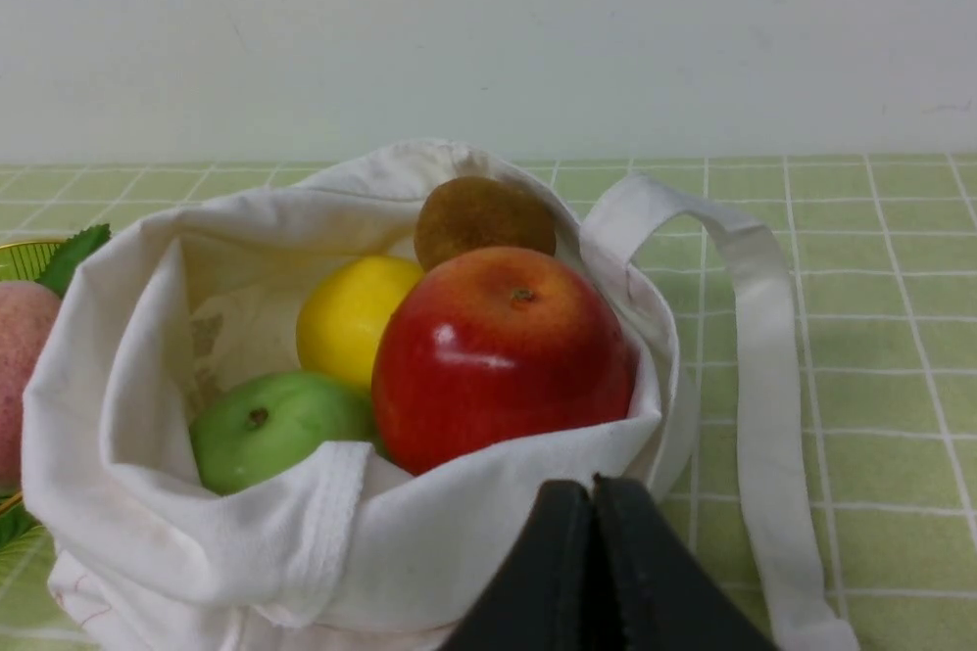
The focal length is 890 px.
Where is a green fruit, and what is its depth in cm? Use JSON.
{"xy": [269, 426], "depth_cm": 26.9}
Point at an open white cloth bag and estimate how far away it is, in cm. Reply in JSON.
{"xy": [212, 524], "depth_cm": 20.3}
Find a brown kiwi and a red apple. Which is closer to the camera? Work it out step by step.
Brown kiwi: pixel (484, 217), depth ~ 30.4 cm
Red apple: pixel (502, 353), depth ~ 23.9 cm
Compare the depths: 23.9 < 30.4
Closer: red apple
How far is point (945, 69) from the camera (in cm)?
53.6
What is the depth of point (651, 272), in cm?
47.3
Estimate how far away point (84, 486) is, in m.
0.221
